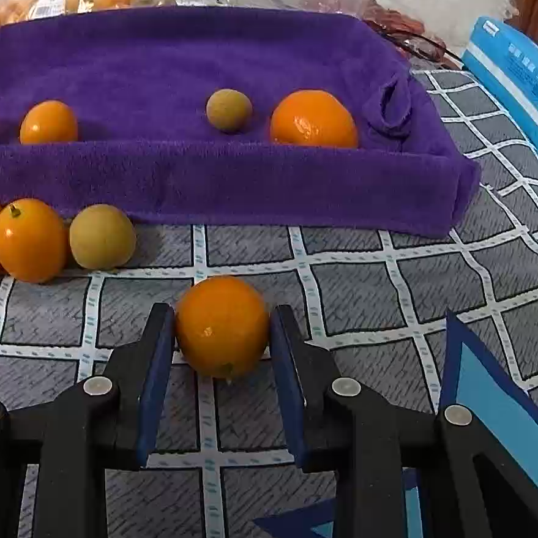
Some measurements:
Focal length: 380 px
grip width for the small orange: 2.7 cm.
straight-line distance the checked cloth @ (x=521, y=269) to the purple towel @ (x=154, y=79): 25.7 cm.
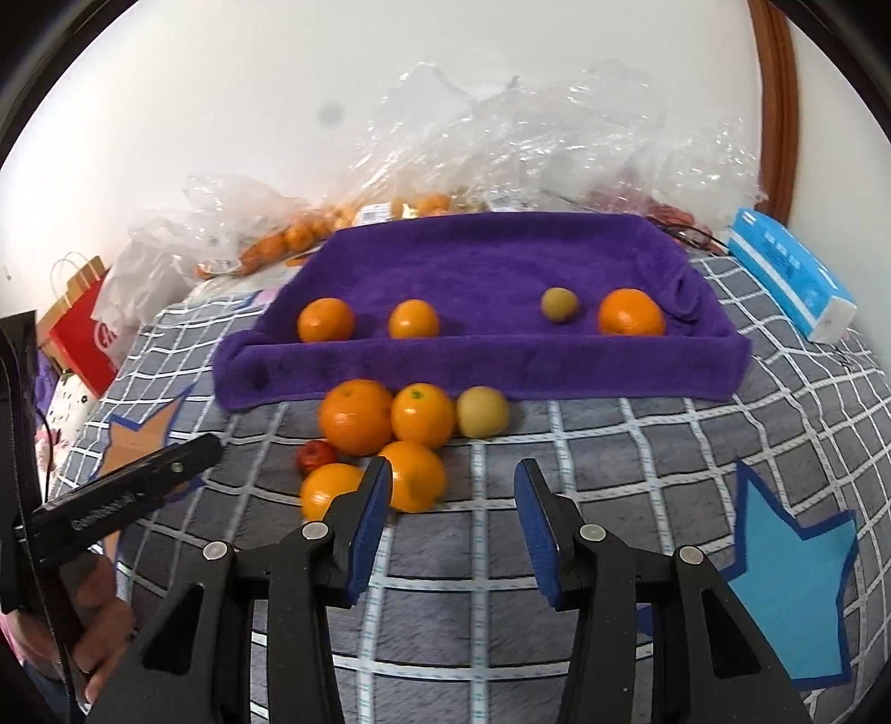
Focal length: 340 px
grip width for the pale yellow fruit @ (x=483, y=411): 2.7 cm.
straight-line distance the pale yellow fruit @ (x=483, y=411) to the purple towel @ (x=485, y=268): 17.5 cm.
